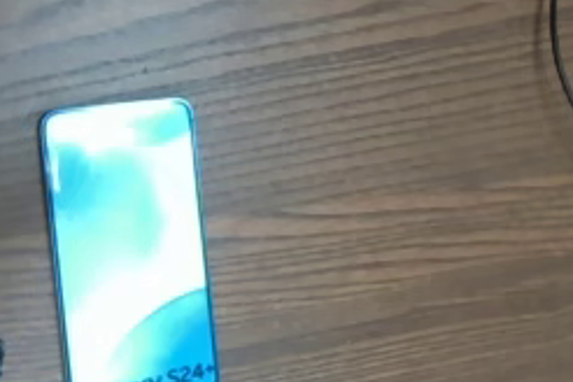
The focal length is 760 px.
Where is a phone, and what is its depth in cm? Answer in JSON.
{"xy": [115, 147], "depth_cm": 38.3}
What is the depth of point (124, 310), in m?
0.382
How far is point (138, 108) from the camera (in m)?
0.389
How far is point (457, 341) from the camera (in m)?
0.482
